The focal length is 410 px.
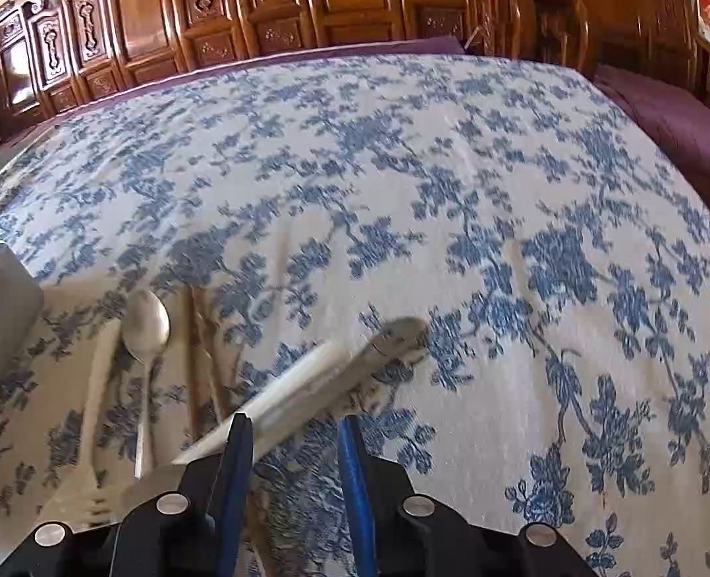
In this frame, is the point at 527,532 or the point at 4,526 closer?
the point at 527,532

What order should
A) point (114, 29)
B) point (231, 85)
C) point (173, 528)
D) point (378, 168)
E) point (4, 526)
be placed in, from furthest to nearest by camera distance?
point (114, 29) > point (231, 85) > point (378, 168) > point (4, 526) > point (173, 528)

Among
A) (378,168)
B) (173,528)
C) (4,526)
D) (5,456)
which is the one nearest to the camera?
(173,528)

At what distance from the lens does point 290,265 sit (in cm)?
23.9

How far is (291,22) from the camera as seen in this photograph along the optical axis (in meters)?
1.046

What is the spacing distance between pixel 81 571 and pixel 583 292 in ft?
0.816

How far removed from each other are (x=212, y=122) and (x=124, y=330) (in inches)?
12.07

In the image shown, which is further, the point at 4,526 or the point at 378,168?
the point at 378,168

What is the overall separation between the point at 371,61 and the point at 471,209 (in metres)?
0.390

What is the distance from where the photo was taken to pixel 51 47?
3.535 ft

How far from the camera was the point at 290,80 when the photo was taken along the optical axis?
0.502 metres

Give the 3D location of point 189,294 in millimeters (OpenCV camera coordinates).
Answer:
(-99, 3, 231)

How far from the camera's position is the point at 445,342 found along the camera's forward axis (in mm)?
193

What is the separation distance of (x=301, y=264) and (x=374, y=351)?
0.254ft

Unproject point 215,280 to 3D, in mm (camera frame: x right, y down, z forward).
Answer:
(-85, -5, 237)

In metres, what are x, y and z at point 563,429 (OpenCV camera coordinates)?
(0.095, 0.059, 0.156)

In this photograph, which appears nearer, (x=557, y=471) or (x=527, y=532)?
(x=527, y=532)

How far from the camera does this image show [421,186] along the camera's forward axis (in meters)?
0.287

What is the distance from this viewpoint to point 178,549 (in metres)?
0.061

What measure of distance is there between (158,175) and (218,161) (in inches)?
2.39

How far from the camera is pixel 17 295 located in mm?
214

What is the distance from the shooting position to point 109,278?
25.1 centimetres

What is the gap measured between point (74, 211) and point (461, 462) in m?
0.403
